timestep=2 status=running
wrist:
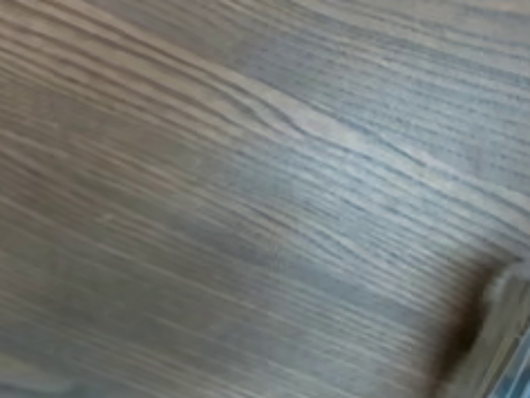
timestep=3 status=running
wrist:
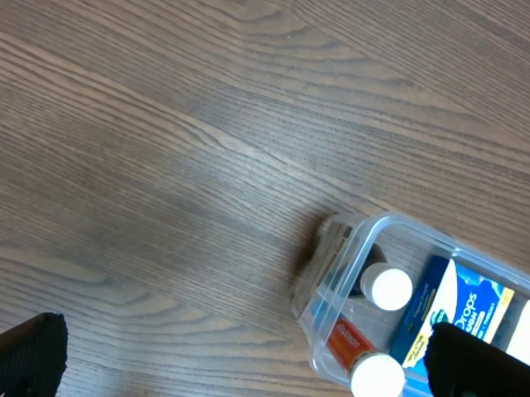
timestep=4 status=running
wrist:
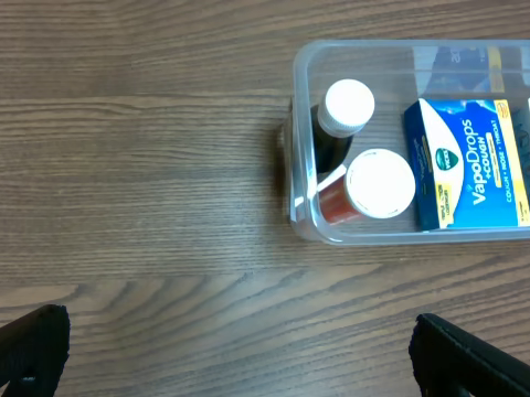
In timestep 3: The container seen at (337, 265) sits 12.0 inches from the camera.
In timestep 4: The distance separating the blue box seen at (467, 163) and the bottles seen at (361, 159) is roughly 6.8 inches.
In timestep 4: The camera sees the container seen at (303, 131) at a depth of 8.6 inches.
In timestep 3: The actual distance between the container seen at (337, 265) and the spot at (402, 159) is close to 5.6 inches.
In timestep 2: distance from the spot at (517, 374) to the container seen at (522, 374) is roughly 0.1 inches
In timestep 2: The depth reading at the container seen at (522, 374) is 11.2 inches.
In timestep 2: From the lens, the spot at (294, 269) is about 13.6 inches away.
